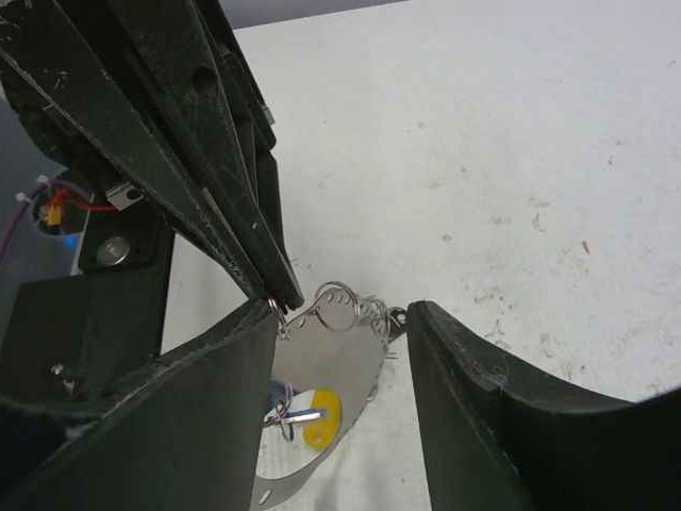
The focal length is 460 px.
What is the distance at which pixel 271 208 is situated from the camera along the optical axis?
0.632 feet

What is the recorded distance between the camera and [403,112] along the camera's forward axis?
1.551 feet

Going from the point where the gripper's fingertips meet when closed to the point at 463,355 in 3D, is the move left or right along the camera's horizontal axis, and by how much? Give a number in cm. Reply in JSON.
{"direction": "right", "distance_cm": 2.6}

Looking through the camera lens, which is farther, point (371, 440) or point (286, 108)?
point (286, 108)

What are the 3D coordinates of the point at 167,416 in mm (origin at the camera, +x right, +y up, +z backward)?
(-25, -23, -66)

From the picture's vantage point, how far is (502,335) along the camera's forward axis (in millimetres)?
336

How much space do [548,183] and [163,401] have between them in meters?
0.402

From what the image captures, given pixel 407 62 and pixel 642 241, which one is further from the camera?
pixel 407 62

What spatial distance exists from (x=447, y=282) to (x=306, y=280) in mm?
113

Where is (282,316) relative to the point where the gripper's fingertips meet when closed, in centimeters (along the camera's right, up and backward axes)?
(-2.0, -0.4, -1.6)

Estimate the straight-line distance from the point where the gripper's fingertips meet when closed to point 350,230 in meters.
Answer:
0.256

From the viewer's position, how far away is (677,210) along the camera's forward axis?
37.2 centimetres

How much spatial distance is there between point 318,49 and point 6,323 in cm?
42.8

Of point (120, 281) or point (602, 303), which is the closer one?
point (602, 303)

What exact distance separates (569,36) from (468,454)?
55.9cm

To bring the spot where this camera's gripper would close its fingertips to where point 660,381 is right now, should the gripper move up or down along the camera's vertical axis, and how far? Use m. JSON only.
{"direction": "down", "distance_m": 0.067}

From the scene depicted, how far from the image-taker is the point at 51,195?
466 millimetres

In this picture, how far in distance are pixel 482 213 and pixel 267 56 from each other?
0.331 m

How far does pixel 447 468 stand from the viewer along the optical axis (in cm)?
9.4

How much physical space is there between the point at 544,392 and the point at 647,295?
0.329m

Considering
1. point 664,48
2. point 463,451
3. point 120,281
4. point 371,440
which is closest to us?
point 463,451

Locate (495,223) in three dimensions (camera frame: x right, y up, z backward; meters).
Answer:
(0.131, 0.027, -0.388)

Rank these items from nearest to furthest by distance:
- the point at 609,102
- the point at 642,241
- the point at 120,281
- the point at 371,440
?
the point at 371,440 → the point at 642,241 → the point at 120,281 → the point at 609,102

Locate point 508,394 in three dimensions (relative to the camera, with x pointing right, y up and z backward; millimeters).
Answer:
(26, -21, -70)

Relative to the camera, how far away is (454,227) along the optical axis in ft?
1.281

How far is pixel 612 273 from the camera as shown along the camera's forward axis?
1.148 ft

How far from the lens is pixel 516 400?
6.5cm
